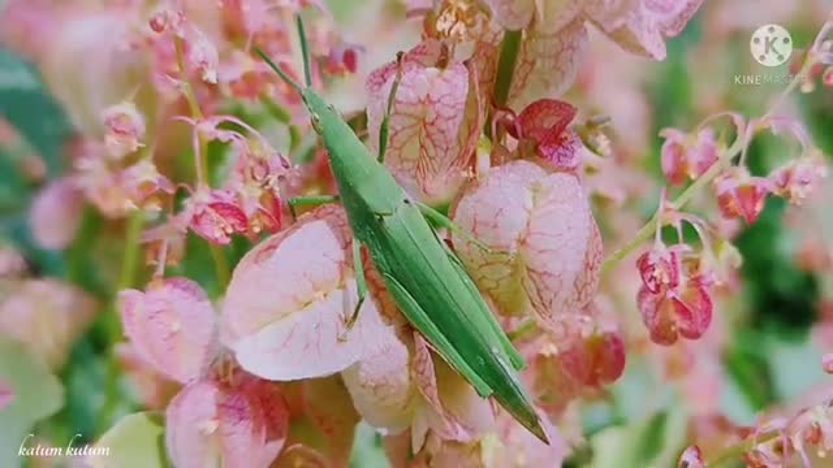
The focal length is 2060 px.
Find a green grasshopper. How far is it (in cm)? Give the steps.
Location: (417, 260)
Edge pixels: (257, 50), (542, 440)
Apparent span = √((542 - 257)² + (440 - 50)²) = 483 px
Real span ≈ 4.0 cm
Depth = focal length × real span / apparent span = 2060 × 4.0 / 483 = 17.1 cm
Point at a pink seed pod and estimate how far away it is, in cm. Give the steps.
Location: (300, 303)
Edge pixels: (279, 380), (327, 206)
Apparent span = √((327 - 279)² + (380 - 206)²) = 180 px
Real span ≈ 1.5 cm
Depth = focal length × real span / apparent span = 2060 × 1.5 / 180 = 17.2 cm
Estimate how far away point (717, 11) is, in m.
0.217
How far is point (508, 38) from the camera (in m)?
0.175
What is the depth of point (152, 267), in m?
0.185
